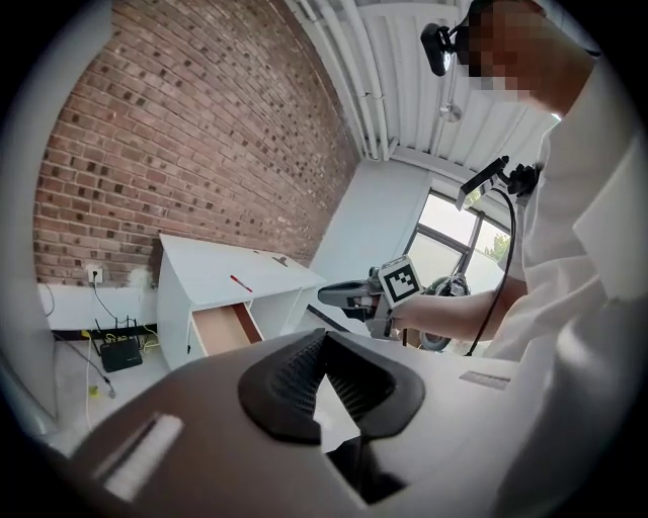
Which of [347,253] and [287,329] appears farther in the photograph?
[347,253]

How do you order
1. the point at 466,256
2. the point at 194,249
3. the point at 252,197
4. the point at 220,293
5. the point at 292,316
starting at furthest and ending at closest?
the point at 466,256
the point at 292,316
the point at 252,197
the point at 194,249
the point at 220,293

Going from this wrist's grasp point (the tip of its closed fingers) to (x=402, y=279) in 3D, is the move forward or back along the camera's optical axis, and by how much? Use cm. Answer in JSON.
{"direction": "forward", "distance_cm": 13.1}

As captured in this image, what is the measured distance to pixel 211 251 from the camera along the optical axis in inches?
32.42

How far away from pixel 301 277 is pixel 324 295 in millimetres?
985

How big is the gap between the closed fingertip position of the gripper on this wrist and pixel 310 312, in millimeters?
2346

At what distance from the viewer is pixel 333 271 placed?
7.520 ft

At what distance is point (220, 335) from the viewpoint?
593 mm

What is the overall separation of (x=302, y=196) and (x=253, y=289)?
1.187 metres

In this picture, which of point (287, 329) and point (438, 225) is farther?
point (438, 225)

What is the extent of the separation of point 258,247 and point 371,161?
7.221 ft

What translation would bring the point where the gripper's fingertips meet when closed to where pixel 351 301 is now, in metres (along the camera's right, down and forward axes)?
(0.044, 0.033, 0.171)

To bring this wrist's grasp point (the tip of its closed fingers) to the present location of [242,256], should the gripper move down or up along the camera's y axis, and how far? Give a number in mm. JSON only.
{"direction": "up", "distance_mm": 55}

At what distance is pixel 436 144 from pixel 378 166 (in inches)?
37.05

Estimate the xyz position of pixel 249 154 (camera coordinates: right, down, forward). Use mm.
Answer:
(-524, -722, 895)

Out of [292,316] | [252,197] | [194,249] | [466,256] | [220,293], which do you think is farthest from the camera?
[466,256]

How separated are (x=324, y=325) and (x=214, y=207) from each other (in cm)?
197.6

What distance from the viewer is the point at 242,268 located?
0.853 meters

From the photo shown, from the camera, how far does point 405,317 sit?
0.255m

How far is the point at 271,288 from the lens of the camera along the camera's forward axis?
2.654ft

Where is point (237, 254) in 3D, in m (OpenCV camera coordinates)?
(-0.622, -0.016, 1.012)

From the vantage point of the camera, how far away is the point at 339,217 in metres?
2.320

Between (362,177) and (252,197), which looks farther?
(362,177)

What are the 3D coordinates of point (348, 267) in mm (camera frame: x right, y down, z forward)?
(362, 161, 2224)

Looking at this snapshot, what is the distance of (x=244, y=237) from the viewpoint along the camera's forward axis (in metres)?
1.192

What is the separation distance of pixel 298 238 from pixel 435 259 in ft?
6.816

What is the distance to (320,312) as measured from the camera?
89.83 inches
